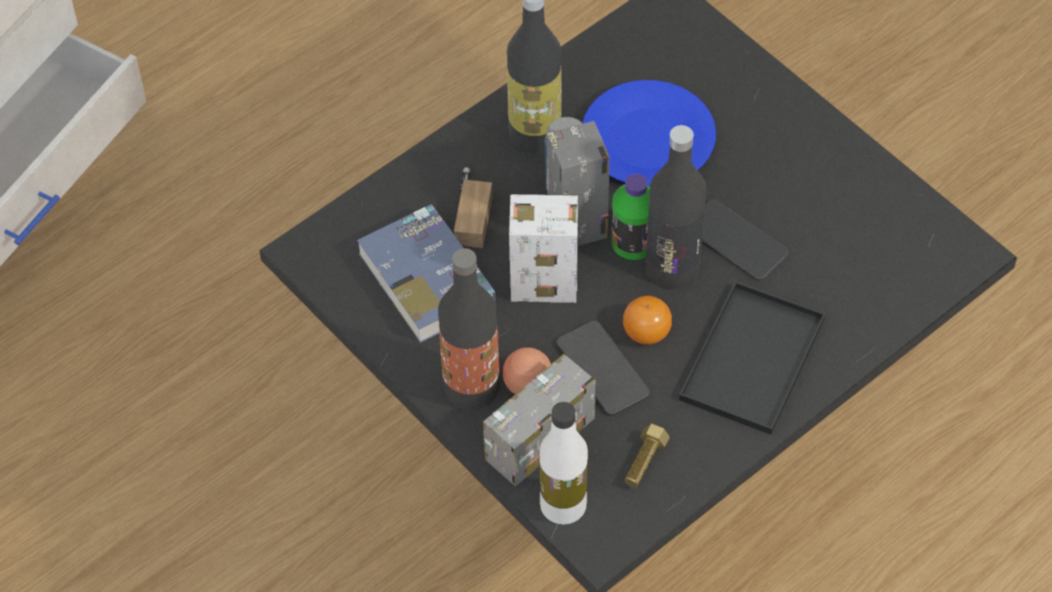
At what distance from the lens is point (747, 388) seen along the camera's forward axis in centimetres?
322.6

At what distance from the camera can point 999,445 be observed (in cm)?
388.1

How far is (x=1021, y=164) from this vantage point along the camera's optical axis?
4204mm

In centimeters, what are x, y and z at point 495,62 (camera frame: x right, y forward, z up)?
(-5.6, 435.0, 42.7)

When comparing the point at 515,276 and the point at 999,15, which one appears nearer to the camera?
the point at 515,276

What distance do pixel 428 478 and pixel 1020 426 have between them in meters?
0.97

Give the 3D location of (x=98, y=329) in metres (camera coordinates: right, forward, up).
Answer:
(-0.723, 4.029, -0.056)

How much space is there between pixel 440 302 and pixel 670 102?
0.60 meters

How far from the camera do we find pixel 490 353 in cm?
312.4

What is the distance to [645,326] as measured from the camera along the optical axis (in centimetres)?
322.6

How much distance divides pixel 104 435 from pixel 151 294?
28.4cm

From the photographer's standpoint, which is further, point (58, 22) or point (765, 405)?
point (58, 22)

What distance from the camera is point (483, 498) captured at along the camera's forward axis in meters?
3.84

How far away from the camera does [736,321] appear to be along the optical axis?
10.785ft

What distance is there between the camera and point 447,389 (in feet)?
10.51

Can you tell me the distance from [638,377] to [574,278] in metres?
0.16

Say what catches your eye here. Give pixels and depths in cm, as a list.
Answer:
- bottle [563, 468]: 299.9 cm
- bolt [646, 453]: 314.7 cm

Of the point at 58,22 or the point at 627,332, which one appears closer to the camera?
the point at 627,332
